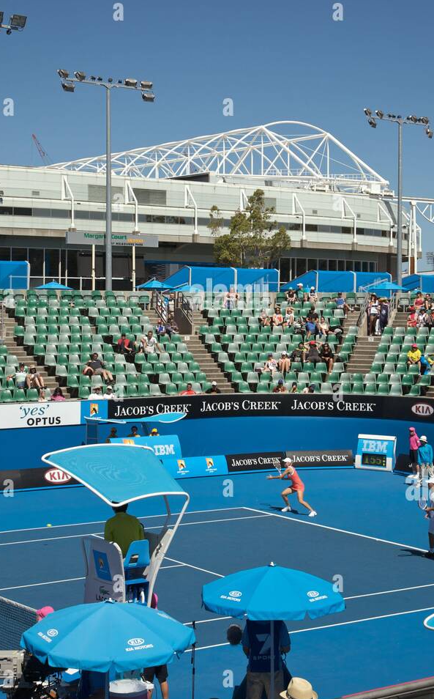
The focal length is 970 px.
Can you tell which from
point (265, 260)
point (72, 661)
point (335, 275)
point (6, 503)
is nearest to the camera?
point (72, 661)

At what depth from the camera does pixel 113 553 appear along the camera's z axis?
1195cm

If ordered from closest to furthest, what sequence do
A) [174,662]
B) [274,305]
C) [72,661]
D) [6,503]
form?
[72,661] < [174,662] < [6,503] < [274,305]

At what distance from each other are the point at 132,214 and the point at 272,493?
51411mm

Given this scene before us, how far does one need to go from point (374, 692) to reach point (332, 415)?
2646cm

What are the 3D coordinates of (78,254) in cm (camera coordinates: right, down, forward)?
(-1034, -709, 7246)

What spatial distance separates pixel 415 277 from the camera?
61.0 metres

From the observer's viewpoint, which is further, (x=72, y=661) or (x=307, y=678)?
(x=307, y=678)

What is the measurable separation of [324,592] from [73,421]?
774 inches

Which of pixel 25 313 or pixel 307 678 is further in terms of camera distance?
pixel 25 313

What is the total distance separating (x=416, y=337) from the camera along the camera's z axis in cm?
3578

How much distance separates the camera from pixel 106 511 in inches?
1007

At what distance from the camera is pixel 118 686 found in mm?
9863

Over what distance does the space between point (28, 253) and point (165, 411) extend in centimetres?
4348

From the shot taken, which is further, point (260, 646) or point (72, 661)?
point (260, 646)

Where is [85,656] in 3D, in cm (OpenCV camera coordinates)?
(-121, 284, 904)

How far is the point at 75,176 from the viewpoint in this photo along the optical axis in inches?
3004

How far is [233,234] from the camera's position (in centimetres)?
7216

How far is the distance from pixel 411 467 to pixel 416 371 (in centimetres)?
549

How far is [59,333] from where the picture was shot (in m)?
34.3

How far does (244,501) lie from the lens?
26.6 m

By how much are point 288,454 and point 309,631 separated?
673 inches

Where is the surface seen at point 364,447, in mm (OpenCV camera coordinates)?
(4947, 3267, 32409)
